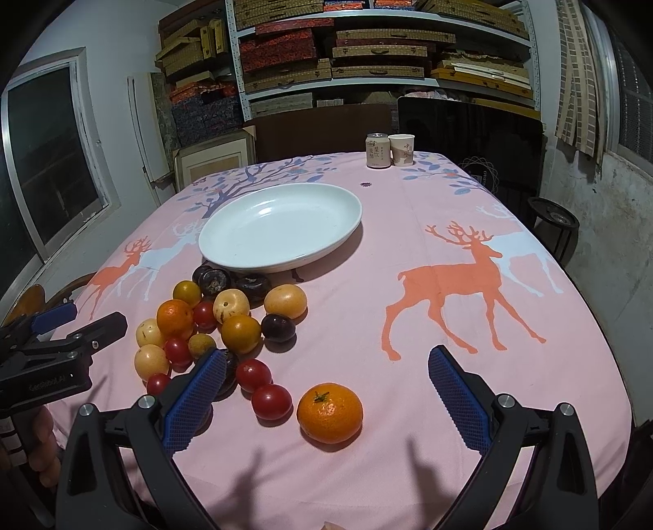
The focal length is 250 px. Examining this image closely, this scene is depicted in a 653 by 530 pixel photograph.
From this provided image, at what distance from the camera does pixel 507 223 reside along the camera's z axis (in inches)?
13.41

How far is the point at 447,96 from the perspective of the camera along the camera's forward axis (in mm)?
1101

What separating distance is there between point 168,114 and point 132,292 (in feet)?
5.747

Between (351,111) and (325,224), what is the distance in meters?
1.206

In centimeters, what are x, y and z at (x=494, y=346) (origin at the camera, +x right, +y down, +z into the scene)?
(15.9, 6.5, 19.6)

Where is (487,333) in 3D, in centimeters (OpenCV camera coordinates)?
(15.6, 5.5, 20.8)

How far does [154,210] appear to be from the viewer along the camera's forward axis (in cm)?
137.0

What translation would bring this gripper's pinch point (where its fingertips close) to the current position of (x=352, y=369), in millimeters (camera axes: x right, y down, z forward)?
(19, 42, 76)

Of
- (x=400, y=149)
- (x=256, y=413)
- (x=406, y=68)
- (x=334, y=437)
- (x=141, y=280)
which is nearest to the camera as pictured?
(x=334, y=437)

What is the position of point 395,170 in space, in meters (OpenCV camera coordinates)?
(0.172, -0.276, 0.590)

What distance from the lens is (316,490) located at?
12.7 cm

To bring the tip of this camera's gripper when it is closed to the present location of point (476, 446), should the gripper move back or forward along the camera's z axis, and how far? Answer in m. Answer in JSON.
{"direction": "back", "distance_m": 0.074}

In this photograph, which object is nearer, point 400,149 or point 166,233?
point 166,233

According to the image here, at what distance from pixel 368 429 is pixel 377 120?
149.1 centimetres

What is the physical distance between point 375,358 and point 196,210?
0.540 metres

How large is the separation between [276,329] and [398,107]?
1.363 meters

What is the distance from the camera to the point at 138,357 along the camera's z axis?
18.8 cm

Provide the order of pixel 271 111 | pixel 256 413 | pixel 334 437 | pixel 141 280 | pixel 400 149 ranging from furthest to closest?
1. pixel 271 111
2. pixel 400 149
3. pixel 141 280
4. pixel 256 413
5. pixel 334 437

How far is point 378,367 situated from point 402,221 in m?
0.258

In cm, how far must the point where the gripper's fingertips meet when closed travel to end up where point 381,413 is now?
8.9

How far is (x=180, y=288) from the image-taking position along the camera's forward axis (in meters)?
0.268

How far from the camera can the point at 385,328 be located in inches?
9.25

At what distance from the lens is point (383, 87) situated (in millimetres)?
1163

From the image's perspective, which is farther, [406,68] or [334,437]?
[406,68]

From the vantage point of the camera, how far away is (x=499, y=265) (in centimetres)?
27.6

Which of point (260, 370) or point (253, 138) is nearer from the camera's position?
point (260, 370)

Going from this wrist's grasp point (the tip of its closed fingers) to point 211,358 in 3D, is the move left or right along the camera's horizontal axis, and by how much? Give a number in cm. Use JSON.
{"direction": "left", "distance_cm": 5.0}
